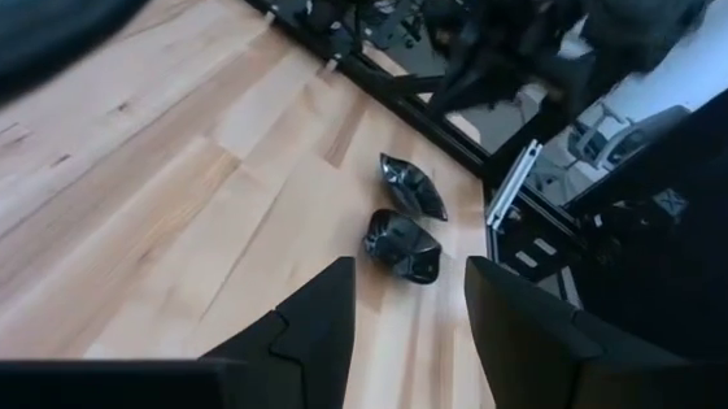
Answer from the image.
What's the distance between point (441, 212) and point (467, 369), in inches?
7.3
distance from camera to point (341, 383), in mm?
87
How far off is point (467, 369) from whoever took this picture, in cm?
39.9
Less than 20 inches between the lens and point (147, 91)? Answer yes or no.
yes
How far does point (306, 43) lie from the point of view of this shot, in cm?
61.0
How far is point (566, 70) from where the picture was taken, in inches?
13.4
